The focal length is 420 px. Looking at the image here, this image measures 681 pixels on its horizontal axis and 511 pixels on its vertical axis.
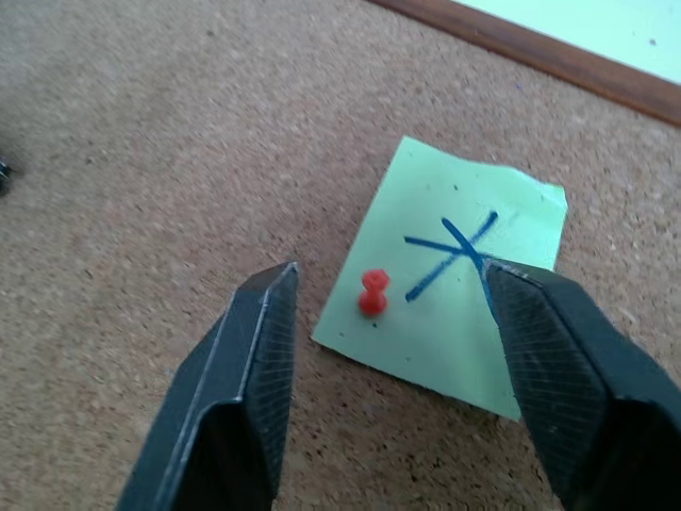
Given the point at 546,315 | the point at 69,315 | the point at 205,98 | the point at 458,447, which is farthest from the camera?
the point at 205,98

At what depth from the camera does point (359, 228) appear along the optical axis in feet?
0.407

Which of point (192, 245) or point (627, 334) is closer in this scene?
point (627, 334)

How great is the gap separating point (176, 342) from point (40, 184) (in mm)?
81

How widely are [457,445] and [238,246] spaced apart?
0.255 ft

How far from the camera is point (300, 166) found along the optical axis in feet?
0.450

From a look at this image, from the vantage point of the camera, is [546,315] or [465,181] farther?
[465,181]

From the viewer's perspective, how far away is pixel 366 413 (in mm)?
98

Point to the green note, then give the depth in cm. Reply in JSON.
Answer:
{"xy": [453, 283], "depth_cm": 11.1}

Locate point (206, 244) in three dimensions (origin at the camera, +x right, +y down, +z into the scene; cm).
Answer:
(-3.8, -0.3, 12.5)

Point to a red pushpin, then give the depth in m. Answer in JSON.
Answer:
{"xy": [372, 292], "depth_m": 0.105}

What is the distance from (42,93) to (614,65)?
0.217 meters

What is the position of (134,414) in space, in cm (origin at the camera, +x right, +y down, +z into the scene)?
(-4.9, 3.9, 10.1)

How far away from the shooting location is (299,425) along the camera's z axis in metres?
0.098

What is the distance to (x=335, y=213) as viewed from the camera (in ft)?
0.417

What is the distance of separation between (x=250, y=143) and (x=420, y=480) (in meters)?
0.113

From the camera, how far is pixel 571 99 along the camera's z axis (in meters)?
0.144

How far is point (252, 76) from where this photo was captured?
0.162 metres

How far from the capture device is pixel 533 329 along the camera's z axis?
3.08 inches
